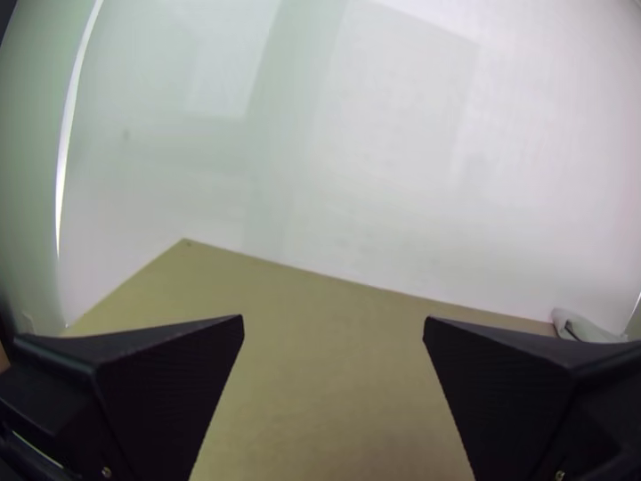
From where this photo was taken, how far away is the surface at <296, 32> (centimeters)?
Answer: 47.9 cm.
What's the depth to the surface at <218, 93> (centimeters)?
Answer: 51.4 cm.
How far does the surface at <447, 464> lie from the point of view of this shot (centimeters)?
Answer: 21.8 cm.
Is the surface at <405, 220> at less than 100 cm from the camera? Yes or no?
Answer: Yes.
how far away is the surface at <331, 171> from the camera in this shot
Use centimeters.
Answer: 55.6 cm.
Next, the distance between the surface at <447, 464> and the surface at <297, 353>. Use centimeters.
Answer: 21.4 cm.
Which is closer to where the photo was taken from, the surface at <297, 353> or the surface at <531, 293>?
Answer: The surface at <297, 353>.
